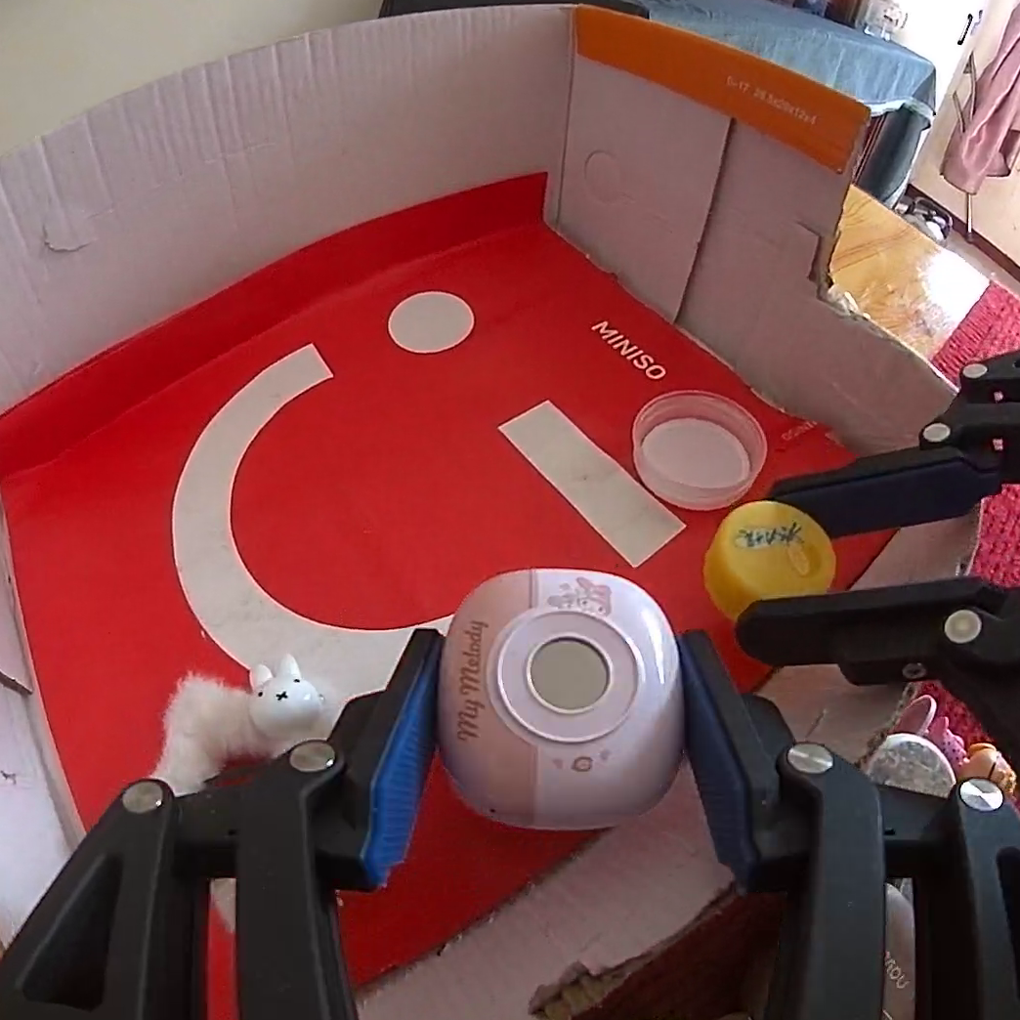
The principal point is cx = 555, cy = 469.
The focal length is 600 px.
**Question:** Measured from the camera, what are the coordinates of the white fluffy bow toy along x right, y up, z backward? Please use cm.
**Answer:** (-7.8, -5.2, -11.2)

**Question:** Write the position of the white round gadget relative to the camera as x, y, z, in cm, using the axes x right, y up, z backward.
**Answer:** (0.0, -3.4, -9.5)

